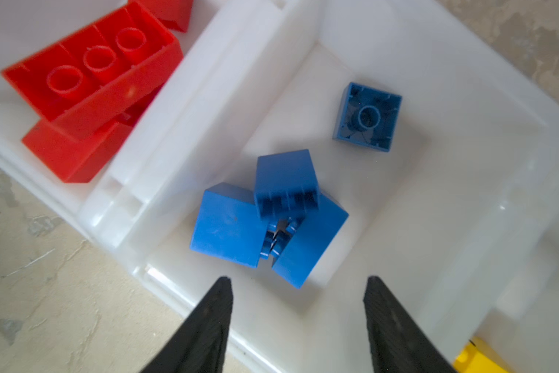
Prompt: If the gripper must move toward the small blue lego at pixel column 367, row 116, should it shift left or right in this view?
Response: right

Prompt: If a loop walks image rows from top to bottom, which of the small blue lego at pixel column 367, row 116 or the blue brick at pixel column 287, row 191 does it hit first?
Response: the small blue lego

